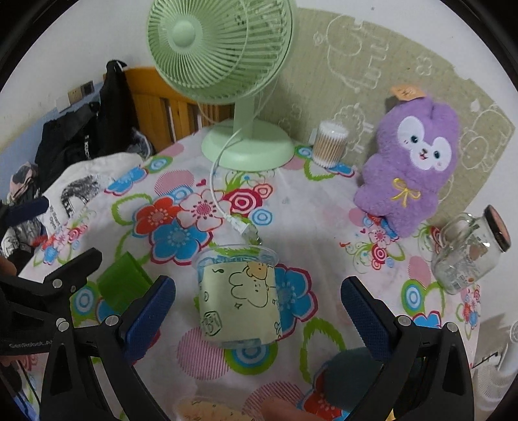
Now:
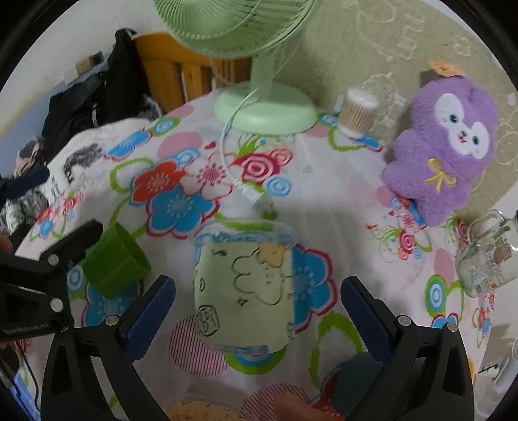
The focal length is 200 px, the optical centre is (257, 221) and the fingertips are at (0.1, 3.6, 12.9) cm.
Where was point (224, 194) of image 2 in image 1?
[216, 226]
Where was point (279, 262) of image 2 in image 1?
[264, 276]
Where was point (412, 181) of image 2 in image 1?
[380, 201]
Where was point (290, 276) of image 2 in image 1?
[273, 286]
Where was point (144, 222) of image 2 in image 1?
[148, 251]
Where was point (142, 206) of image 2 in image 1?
[145, 238]
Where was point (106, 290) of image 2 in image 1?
[118, 309]
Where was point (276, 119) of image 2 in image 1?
[258, 156]
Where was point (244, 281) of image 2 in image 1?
[238, 290]
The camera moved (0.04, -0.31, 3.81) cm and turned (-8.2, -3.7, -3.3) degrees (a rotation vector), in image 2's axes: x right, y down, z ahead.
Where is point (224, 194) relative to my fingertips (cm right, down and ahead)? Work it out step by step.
Same point in image 1: (216, 226)
Lens distortion: small
Without the rotation = (216, 226) rotated by (8.2, 3.7, 3.3) degrees = (230, 195)
Shift in x = 230 - 224 = 6 px, too small to triangulate
Estimated depth: about 20.7 cm
Right of the camera = (x - centre x) * depth / focal length = (224 - 257) * 20.7 / 200 = -3.4 cm
Down from the camera = (y - centre y) * depth / focal length = (194 - 221) * 20.7 / 200 = -2.8 cm
Offset = (right, down, depth) - fingertips = (-3.4, -2.8, 20.7) - (0.1, 3.6, 12.9) = (-3.5, -6.4, 7.8) cm
Would closing now pinch that exact spot? no
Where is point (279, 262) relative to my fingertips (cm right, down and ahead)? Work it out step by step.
Same point in image 1: (264, 276)
Lens distortion: small
Without the rotation = (264, 276) rotated by (8.2, 3.7, 3.3) degrees = (274, 247)
Shift in y = 247 - 262 = -15 px
Pixels from centre = 247 - 221 = 26 px
Depth = (focal length * move down - pixels from centre * move ahead) / shift = (200 * (-0.31) - 26 * 3.81) / (-15) = (-62 - 99.06) / (-15) = -161.06 / (-15) = 10.7 cm
Right of the camera = (x - centre x) * depth / focal length = (279 - 257) * 10.7 / 200 = 1.2 cm
Down from the camera = (y - centre y) * depth / focal length = (262 - 221) * 10.7 / 200 = 2.2 cm
Offset = (right, down, depth) - fingertips = (1.2, 2.2, 10.7) - (0.1, 3.6, 12.9) = (1.1, -1.4, -2.2) cm
Would closing now pinch that exact spot? no
